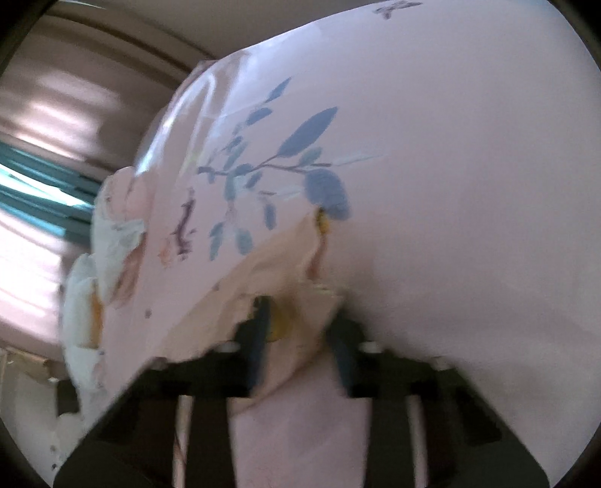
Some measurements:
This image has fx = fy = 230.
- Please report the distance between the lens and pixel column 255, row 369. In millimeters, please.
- It's about 74mm away.
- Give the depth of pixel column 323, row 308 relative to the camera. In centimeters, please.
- I'd estimate 10.9cm.
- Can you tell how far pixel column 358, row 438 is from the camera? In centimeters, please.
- Approximately 8.0cm.
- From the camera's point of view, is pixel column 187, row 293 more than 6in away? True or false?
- True
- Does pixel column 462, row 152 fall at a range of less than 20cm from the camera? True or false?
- True
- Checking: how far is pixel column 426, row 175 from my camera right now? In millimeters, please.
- It's roughly 96mm from the lens.
